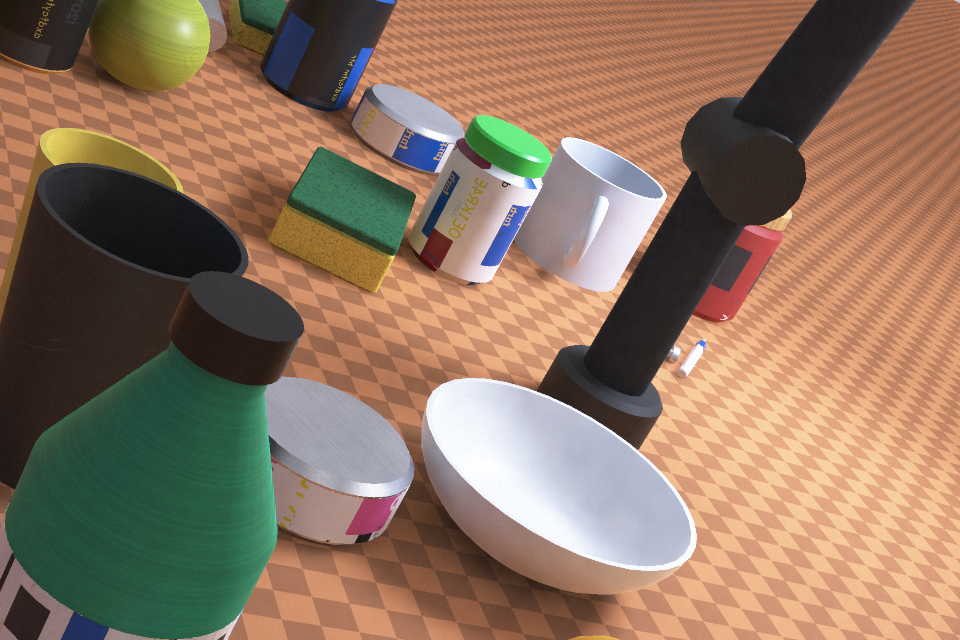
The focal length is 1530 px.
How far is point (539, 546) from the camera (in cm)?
67.0
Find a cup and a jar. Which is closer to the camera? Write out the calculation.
Cup: pixel (95, 294), depth ≈ 54.8 cm
Jar: pixel (479, 201), depth ≈ 96.9 cm
Compare the depths: 54.8 < 96.9
Answer: cup
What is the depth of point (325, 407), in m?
0.692
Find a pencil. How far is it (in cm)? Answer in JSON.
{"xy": [691, 359], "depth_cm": 106.1}
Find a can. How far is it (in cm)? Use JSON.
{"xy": [405, 128], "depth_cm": 113.1}
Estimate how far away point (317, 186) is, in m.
0.930
